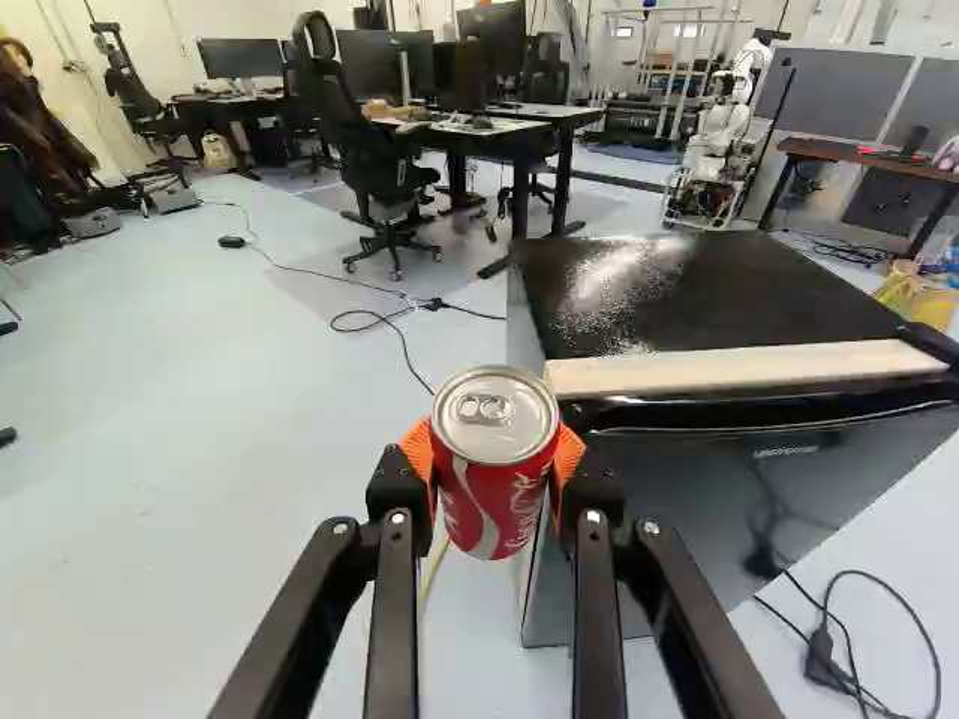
Grasp planning: width of the can, in cm? Answer: roughly 4.9 centimeters
What's the depth of the can in this frame, in cm? Answer: roughly 15.0 centimeters
